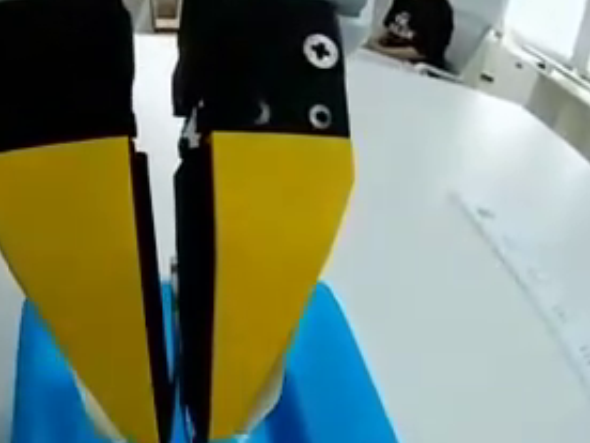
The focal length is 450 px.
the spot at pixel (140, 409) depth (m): 0.059
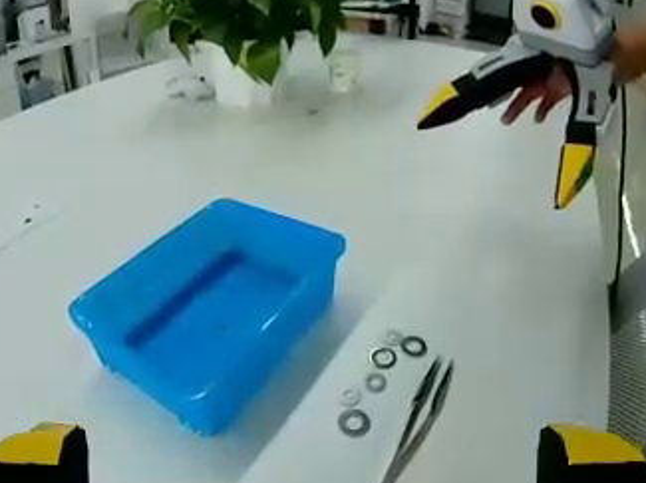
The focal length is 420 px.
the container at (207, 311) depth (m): 0.305
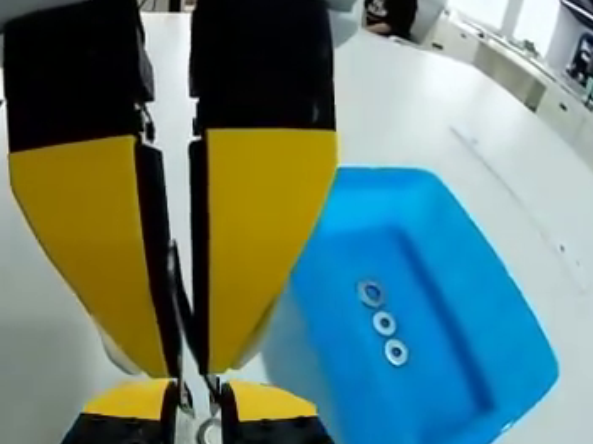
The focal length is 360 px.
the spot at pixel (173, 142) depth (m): 0.280
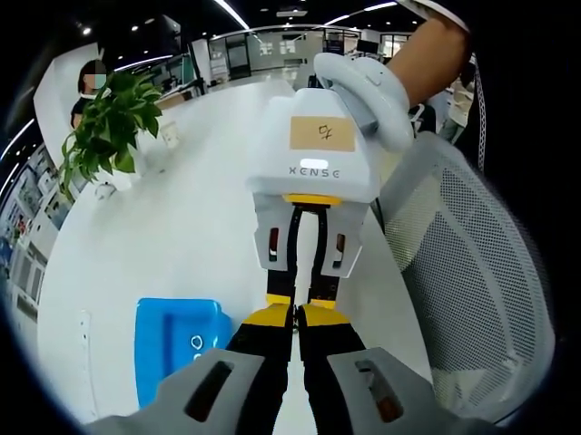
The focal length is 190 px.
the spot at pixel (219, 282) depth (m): 0.238
